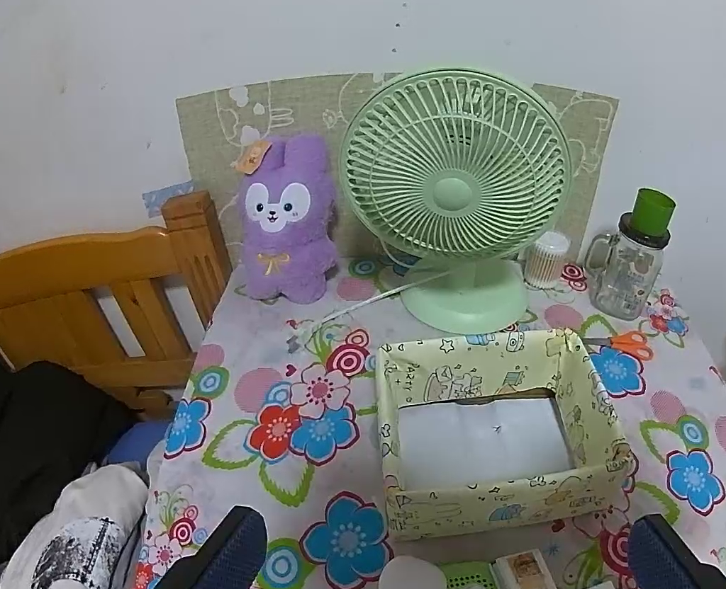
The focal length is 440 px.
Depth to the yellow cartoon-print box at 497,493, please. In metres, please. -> 0.273 metres
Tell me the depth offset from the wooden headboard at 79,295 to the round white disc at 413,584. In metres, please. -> -0.414 metres
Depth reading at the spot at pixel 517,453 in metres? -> 0.386 metres
